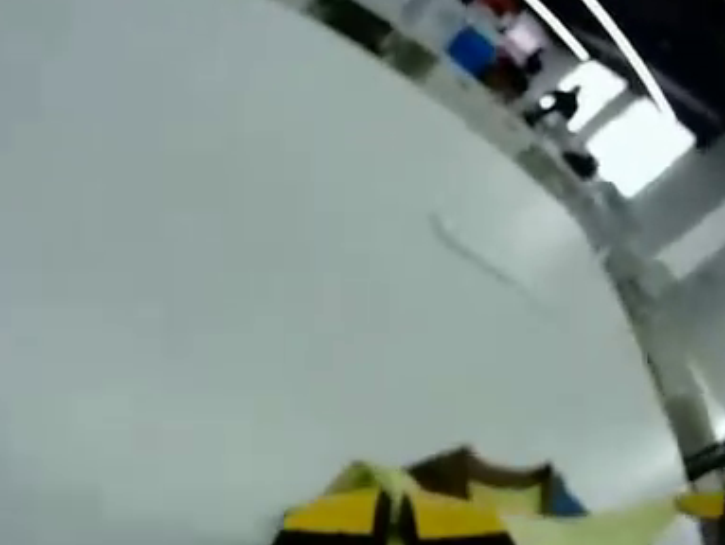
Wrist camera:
Give the 3D distance separating the surface at (144, 419) and the surface at (233, 485). Roughly is fine.
about 0.05 meters
Find the distance between the surface at (144, 419) and the camera. Roughly is fine.
about 0.15 meters
Report the depth value at the surface at (428, 74). Roughly is fine.
about 2.06 meters
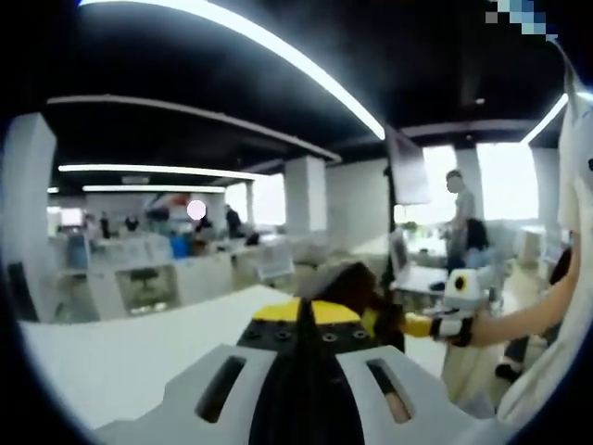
Give the 3D distance separating the surface at (290, 180) and the surface at (269, 70). Roughly is fine.
about 3.12 meters
Find the distance between the surface at (272, 260) and the camera. Roughly is fine.
about 2.43 meters
Report the depth value at the surface at (290, 180). Roughly is fine.
about 4.96 meters
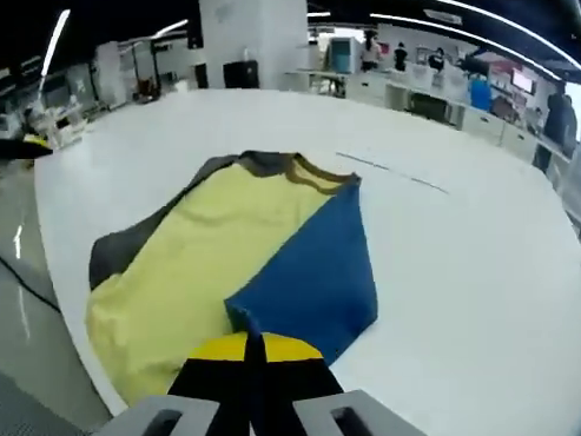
Give the 3D distance separating the surface at (52, 170) and the surface at (189, 224). Roughly is fine.
about 0.80 meters
Find the distance between the surface at (189, 224) and the camera. Roughly is fine.
about 0.32 meters
Report the depth value at the surface at (443, 170). Roughly is fine.
about 0.50 meters
